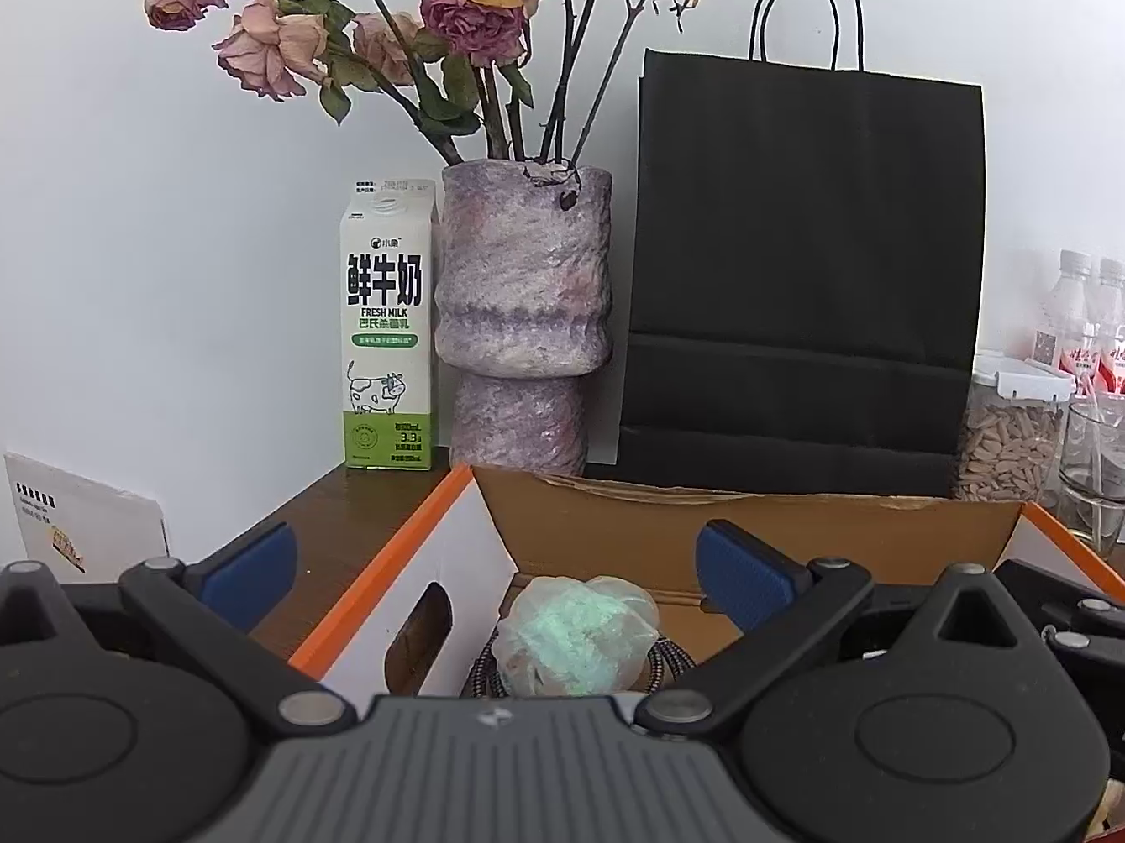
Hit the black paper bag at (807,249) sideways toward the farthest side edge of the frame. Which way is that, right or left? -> left
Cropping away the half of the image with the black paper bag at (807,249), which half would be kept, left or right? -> left
